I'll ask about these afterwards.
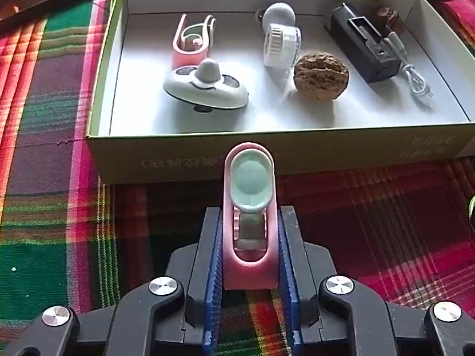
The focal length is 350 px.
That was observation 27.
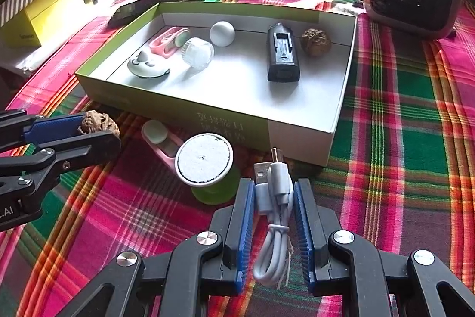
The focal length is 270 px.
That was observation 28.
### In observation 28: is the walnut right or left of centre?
right

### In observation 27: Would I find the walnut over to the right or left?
right

